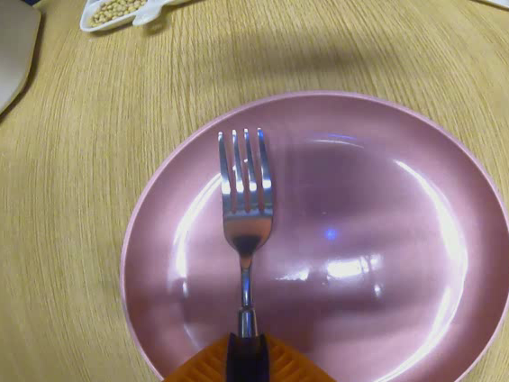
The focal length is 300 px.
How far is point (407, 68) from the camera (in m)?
0.148
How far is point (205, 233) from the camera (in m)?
0.157
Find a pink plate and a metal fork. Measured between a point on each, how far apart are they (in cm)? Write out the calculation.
Pink plate: pixel (383, 261), depth ≈ 14.4 cm
Metal fork: pixel (247, 210), depth ≈ 14.4 cm
Offset across the image ≈ 7.8 cm
Depth offset = 14.4 - 14.4 = 0.0 cm
Total distance = √(offset across the image² + depth offset²) = √(7.8² + 0.0²) = 7.8 cm
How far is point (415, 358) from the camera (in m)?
0.134
